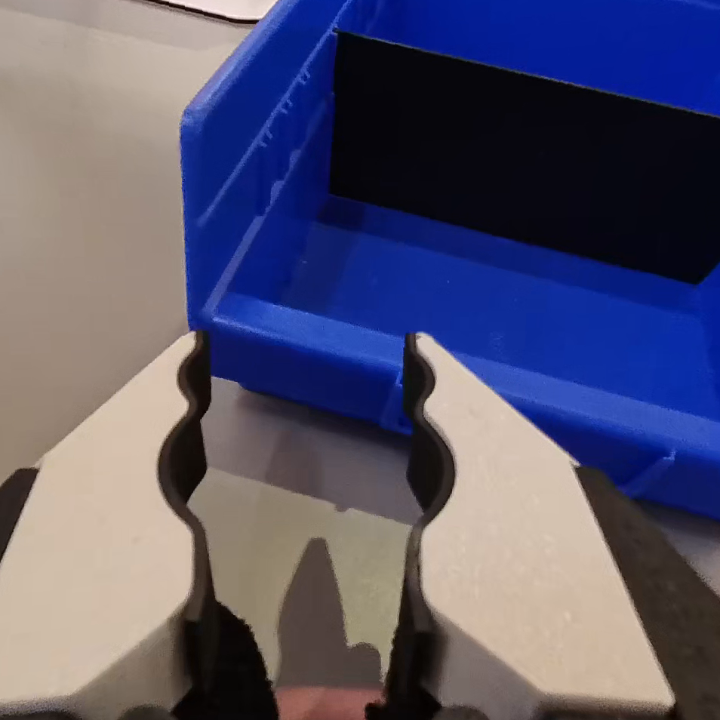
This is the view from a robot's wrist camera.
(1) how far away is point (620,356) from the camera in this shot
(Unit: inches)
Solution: Maybe 10.4 in.
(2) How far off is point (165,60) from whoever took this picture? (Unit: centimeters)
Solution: That's 38.6 cm.
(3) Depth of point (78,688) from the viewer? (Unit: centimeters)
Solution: It's 5.9 cm away.
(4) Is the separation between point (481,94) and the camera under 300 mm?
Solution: yes
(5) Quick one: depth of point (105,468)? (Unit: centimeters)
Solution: The depth is 8.9 cm.
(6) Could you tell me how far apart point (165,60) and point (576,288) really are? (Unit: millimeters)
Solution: My estimate is 287 mm.
